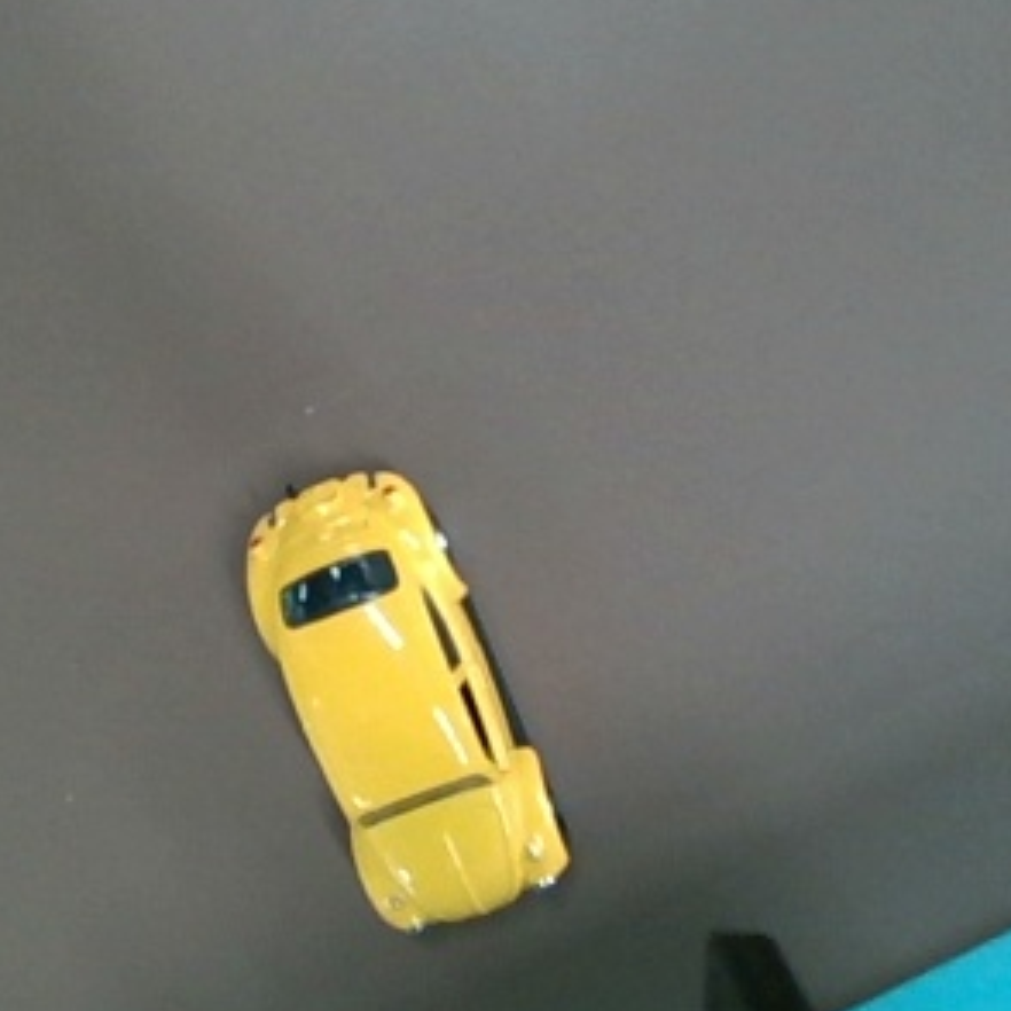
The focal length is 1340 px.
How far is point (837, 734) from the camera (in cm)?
31.0
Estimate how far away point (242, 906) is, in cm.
32.6
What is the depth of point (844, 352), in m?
0.300
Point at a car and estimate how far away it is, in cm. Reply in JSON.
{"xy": [400, 741], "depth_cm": 28.7}
